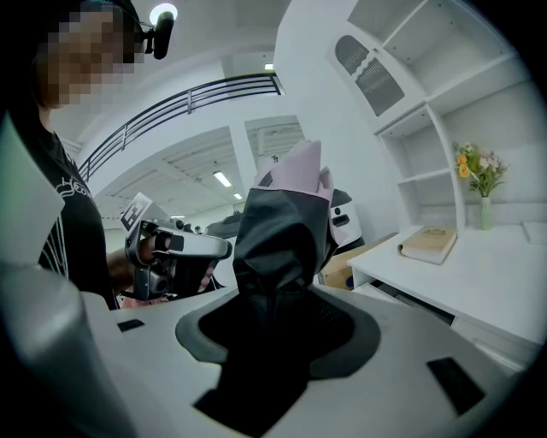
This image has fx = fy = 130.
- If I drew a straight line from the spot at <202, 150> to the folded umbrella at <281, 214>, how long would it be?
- 286.3 centimeters.
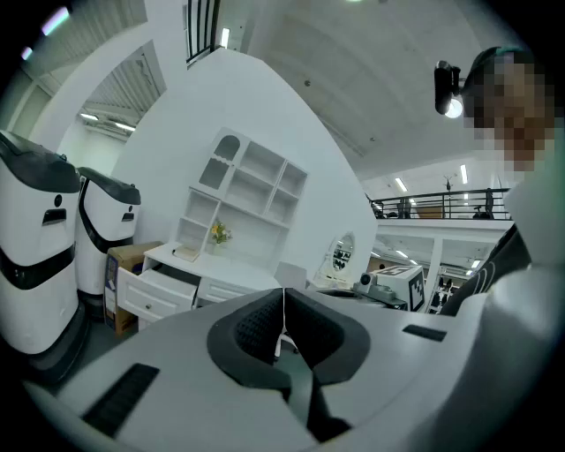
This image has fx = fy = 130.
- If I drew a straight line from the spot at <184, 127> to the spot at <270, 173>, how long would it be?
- 116.7 centimeters.
